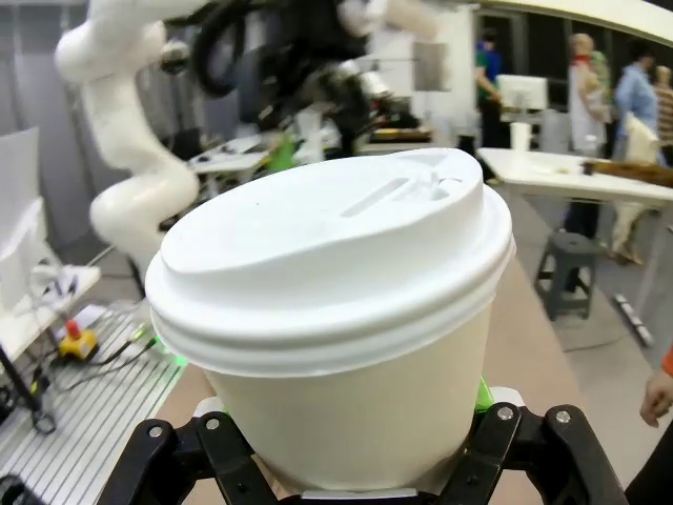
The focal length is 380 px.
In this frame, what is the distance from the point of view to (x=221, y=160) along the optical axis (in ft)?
7.886

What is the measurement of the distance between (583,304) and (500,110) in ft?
9.358

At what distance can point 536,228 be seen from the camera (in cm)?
311.2

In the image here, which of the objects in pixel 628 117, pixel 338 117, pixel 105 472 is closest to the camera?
pixel 338 117

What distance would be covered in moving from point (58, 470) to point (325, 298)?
778mm

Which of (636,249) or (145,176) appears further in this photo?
(636,249)

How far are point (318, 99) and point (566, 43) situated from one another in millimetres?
6756

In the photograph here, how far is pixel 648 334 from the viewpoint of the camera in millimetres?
1687

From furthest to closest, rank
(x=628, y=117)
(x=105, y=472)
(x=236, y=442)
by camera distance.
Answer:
(x=628, y=117) > (x=105, y=472) > (x=236, y=442)

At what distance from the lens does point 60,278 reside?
91.0 centimetres

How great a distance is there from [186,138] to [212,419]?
3162mm

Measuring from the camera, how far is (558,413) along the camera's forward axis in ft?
0.298

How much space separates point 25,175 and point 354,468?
3.825 feet

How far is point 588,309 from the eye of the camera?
6.507 ft

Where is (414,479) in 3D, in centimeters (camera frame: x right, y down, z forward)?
(2.2, 6.1, 9.3)

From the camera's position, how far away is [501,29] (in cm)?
499.7

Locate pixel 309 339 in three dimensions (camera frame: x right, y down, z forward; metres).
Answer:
(-0.004, 0.013, 0.062)

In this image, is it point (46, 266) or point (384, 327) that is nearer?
point (384, 327)

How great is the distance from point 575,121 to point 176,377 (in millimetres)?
3078

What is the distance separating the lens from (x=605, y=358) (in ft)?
5.469

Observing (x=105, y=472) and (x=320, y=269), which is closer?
(x=320, y=269)

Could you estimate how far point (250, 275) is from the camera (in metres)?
0.065

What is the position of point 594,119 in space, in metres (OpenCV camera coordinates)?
(1.960, -1.077, 2.302)
